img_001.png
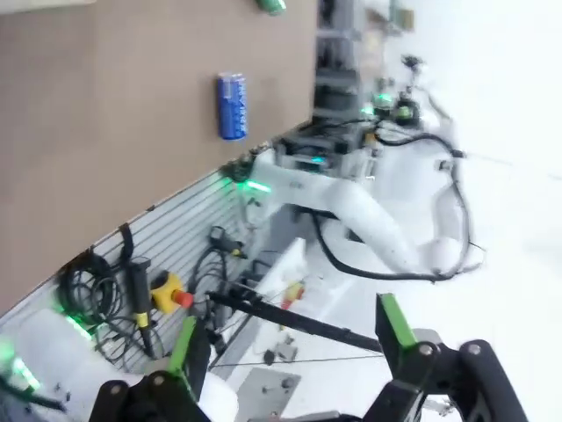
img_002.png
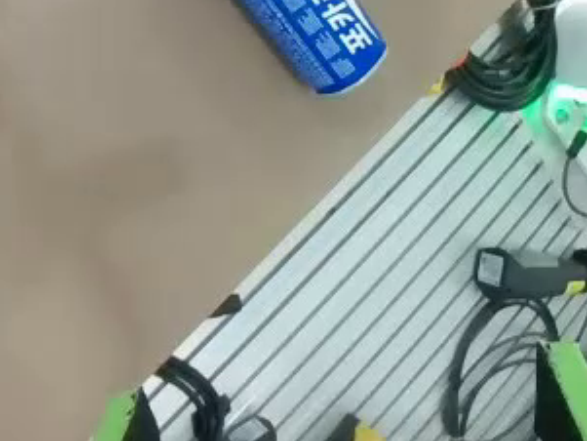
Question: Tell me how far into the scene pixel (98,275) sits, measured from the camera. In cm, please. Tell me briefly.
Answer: Depth: 40 centimeters.

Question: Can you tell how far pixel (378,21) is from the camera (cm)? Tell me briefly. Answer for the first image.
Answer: 233 centimeters.

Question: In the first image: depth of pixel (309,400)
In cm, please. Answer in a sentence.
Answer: It's about 229 centimeters away.

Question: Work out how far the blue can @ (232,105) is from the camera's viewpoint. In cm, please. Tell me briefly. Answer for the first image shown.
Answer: Close to 60 centimeters.

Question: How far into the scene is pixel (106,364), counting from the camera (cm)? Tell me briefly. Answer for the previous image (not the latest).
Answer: About 41 centimeters from the camera.

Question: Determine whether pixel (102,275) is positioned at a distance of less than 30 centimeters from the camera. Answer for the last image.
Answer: No.

